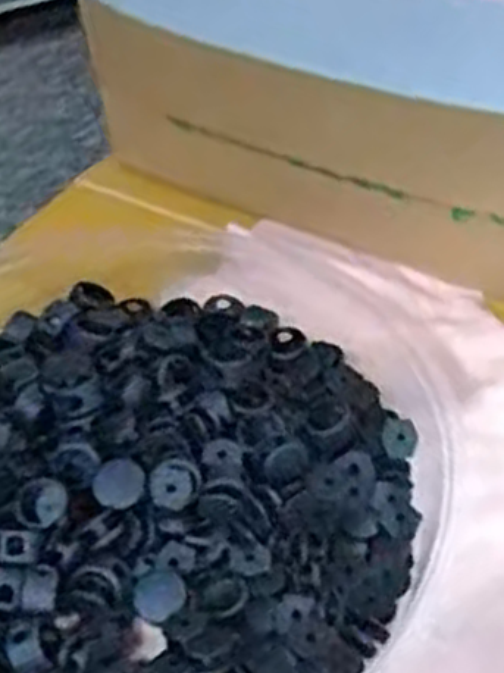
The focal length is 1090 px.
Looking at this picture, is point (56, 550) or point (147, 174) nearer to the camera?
point (56, 550)

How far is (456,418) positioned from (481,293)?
7.4 centimetres

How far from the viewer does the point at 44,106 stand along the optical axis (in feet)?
5.061

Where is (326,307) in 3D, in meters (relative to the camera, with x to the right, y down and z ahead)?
(0.031, -0.011, 0.441)

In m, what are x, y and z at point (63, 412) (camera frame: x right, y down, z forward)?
(-0.062, 0.025, 0.370)

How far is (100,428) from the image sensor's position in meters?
0.368

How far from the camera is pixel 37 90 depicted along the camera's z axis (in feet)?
5.091

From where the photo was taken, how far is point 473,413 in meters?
0.396

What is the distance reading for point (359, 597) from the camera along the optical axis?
34.0 cm

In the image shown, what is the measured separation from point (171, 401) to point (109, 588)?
0.218ft

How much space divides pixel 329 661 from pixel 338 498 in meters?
0.057

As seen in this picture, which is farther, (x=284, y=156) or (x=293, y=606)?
(x=284, y=156)

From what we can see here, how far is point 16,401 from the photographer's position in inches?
14.94

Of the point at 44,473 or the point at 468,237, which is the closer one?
the point at 44,473

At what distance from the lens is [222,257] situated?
0.471 m

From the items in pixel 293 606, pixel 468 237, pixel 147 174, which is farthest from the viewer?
pixel 147 174

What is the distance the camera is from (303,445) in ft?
1.230

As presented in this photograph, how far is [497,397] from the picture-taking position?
1.317ft

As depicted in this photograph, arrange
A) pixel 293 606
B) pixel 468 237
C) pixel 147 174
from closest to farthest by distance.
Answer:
pixel 293 606 → pixel 468 237 → pixel 147 174

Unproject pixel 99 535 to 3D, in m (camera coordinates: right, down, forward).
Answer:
(-0.047, 0.062, 0.342)

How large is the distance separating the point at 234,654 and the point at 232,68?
0.226 metres

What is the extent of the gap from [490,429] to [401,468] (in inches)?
1.65

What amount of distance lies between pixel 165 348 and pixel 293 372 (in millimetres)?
47
